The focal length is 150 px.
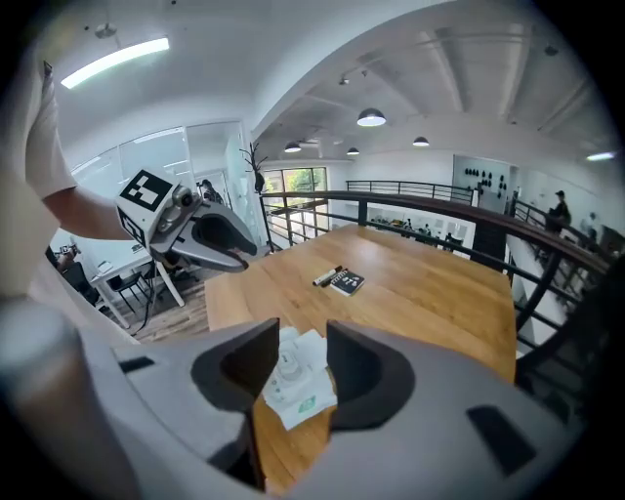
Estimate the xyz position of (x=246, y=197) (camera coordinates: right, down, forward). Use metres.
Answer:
(-1.139, -0.965, 2.632)

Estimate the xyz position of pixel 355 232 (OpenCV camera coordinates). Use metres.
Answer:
(0.319, -0.096, 0.906)

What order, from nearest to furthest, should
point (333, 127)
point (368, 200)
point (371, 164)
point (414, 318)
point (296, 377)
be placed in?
1. point (296, 377)
2. point (414, 318)
3. point (368, 200)
4. point (333, 127)
5. point (371, 164)

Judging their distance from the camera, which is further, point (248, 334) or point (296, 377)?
point (296, 377)

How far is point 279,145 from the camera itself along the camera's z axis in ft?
14.795

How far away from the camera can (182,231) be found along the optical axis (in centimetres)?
16.1

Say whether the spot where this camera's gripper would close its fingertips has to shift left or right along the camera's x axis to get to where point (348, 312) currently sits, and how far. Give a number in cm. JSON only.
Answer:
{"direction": "right", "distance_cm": 12.8}

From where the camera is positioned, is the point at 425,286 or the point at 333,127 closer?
the point at 425,286

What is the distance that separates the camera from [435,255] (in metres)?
0.569

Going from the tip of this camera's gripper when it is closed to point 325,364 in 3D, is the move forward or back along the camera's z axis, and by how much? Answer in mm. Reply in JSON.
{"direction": "forward", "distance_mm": 135}

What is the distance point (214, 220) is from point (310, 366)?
31.4 cm

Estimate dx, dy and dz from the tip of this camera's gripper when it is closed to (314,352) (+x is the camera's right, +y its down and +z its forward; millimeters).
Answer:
(26, 163, 161)

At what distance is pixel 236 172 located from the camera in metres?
2.654

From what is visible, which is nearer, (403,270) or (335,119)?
(403,270)

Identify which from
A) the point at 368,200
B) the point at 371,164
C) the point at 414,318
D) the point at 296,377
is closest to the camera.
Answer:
the point at 296,377

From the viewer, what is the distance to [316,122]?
13.713 feet

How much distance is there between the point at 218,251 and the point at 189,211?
7.5cm

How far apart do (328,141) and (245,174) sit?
402.0cm

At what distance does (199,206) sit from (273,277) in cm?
43.4

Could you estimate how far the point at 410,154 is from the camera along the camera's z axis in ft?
13.377

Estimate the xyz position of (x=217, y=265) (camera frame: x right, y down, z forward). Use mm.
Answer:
(-113, 22, 170)

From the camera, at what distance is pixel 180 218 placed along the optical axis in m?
0.158

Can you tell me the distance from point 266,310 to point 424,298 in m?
0.505

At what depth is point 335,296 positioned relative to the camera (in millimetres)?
457

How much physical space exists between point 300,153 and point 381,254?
558.0 centimetres

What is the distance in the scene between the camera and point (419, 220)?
15.039ft

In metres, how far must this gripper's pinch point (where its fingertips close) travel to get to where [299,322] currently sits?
0.315
